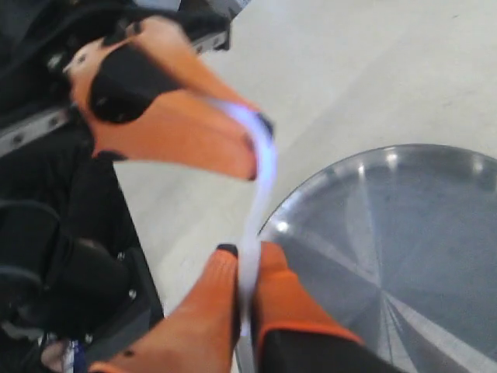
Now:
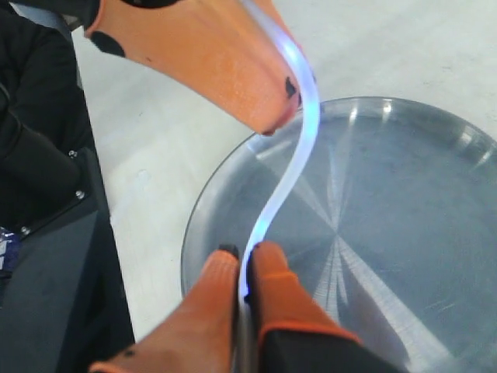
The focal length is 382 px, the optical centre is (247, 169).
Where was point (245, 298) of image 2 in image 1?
moved
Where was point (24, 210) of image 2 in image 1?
[85, 319]
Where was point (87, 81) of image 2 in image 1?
[126, 185]
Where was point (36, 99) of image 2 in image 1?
[84, 210]
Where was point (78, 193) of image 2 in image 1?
[130, 292]
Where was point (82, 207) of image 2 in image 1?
[136, 305]
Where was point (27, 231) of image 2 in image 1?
[90, 338]
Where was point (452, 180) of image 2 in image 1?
[480, 213]
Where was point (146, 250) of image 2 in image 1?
hidden
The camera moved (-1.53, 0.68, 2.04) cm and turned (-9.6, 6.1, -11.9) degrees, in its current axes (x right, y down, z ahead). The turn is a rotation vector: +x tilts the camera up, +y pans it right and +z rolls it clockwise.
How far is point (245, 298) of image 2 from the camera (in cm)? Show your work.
Match in image 1: it moved, so can't triangulate
Depth by eye ≈ 10.0 cm
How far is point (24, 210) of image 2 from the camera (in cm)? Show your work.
Match in image 1: (85, 319)
Lens distortion: small
With the camera's turn undone = (85, 319) rotated by (9.6, -6.1, 11.9) degrees = (21, 215)
Parallax in y = 215 - 210 = 5 px, too small to triangulate
Depth by eye ≈ 38.0 cm
